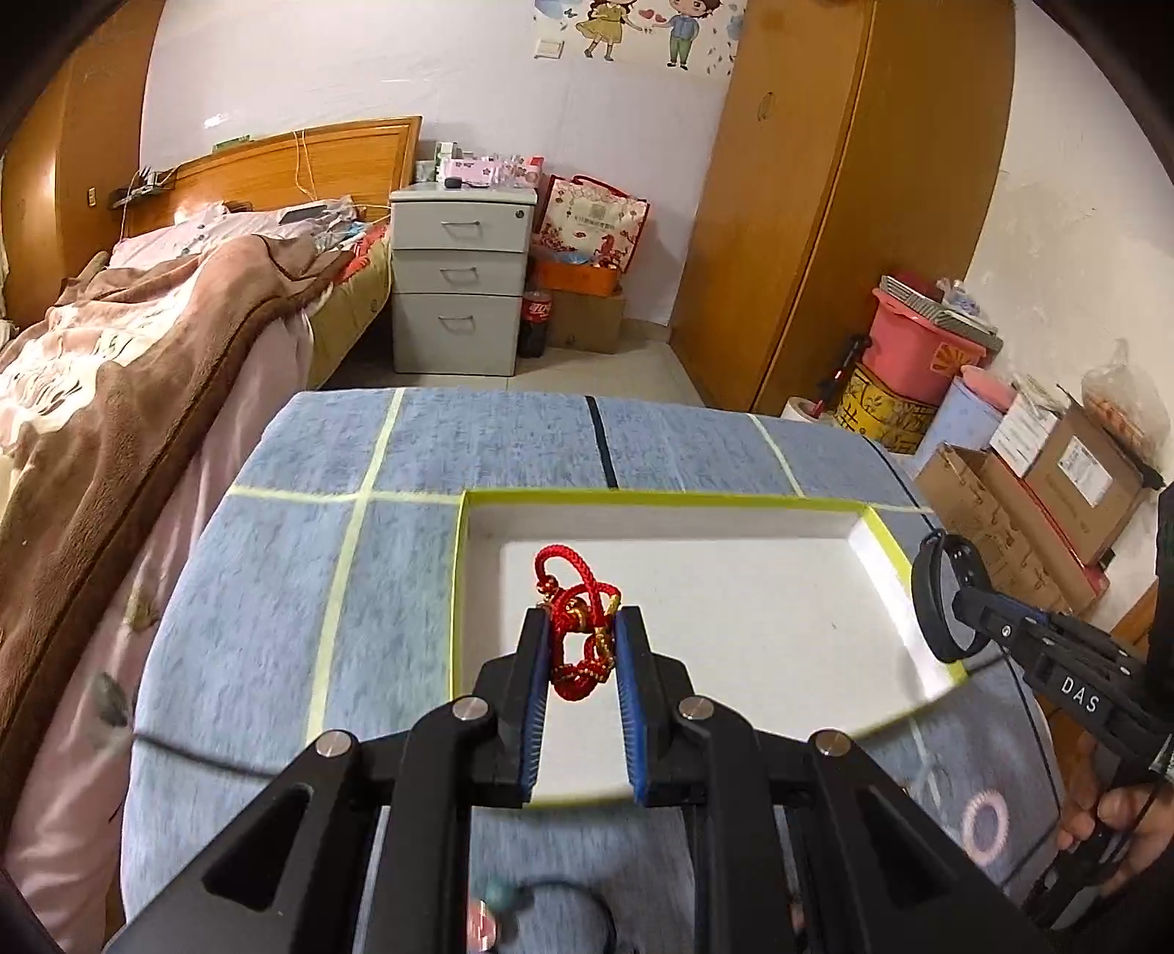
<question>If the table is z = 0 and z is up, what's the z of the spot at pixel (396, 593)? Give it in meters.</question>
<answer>0.00</answer>
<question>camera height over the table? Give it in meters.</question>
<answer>0.19</answer>
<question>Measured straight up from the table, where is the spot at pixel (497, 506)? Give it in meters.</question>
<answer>0.02</answer>
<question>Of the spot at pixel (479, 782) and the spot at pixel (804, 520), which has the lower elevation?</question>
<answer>spot at pixel (804, 520)</answer>
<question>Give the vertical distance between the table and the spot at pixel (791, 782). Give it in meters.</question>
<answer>0.12</answer>
